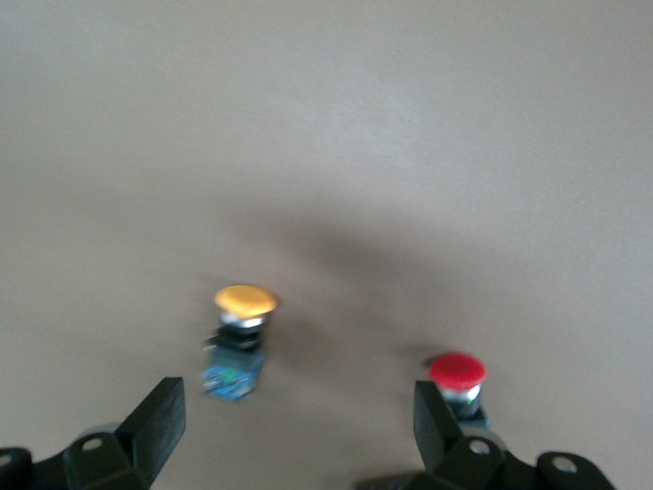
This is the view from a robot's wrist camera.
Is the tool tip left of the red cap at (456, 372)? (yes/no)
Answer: Yes
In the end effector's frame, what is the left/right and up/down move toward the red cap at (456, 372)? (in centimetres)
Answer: 10.1 cm right and 4.1 cm down
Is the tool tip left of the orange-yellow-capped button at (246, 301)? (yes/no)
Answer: No
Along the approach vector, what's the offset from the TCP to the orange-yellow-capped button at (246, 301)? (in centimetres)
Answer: 11.2 cm
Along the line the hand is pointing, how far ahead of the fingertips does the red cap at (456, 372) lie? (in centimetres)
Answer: 10.8 cm
